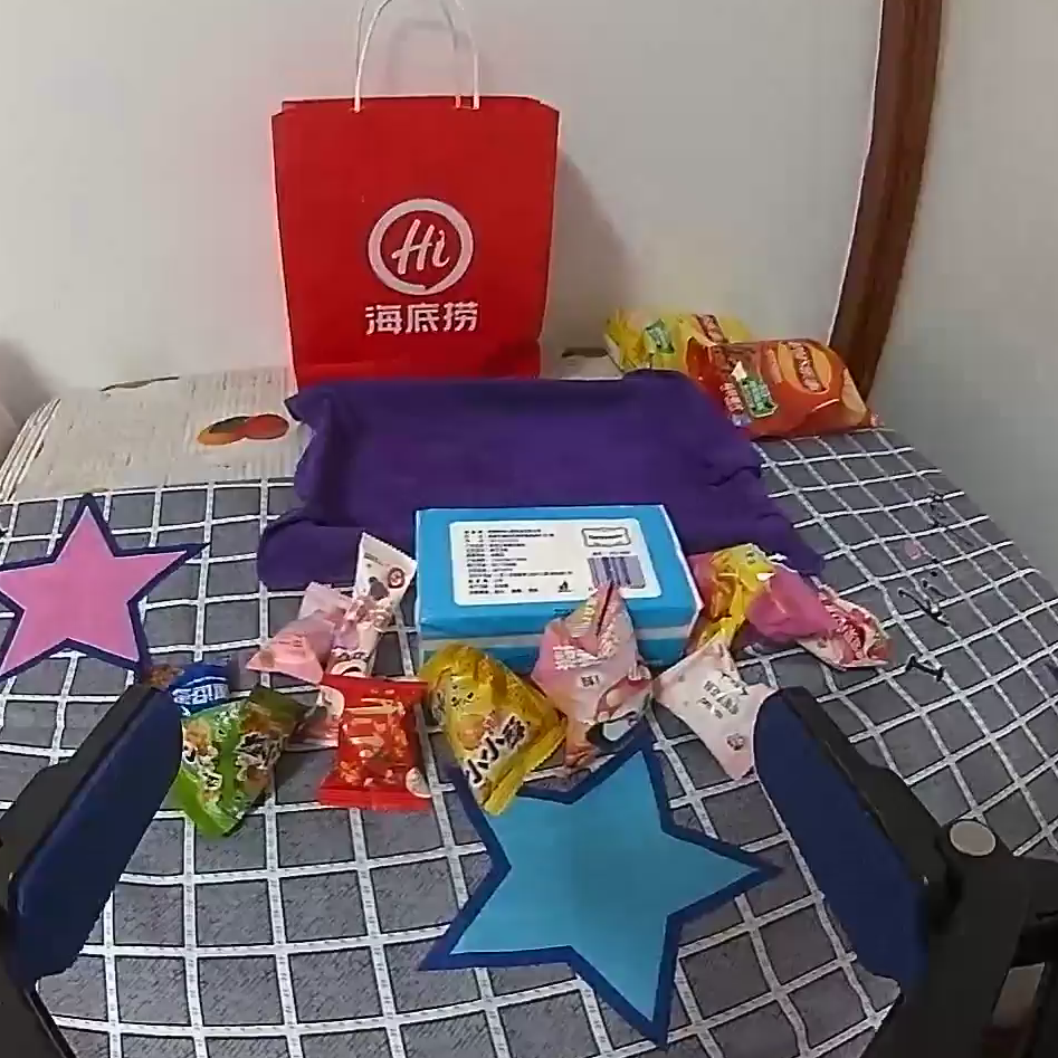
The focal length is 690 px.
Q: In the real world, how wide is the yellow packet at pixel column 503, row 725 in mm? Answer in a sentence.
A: Side to side, the width of the yellow packet at pixel column 503, row 725 is about 52 millimeters.
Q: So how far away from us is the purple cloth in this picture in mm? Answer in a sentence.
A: The range from the camera to the purple cloth is 568 millimeters.
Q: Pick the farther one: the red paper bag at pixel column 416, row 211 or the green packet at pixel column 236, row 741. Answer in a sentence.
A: Of the red paper bag at pixel column 416, row 211 and the green packet at pixel column 236, row 741, the more distant from the viewpoint is the red paper bag.
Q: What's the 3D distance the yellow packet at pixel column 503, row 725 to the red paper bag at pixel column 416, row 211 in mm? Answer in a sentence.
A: The straight-line distance between the yellow packet at pixel column 503, row 725 and the red paper bag at pixel column 416, row 211 is 392 millimeters.
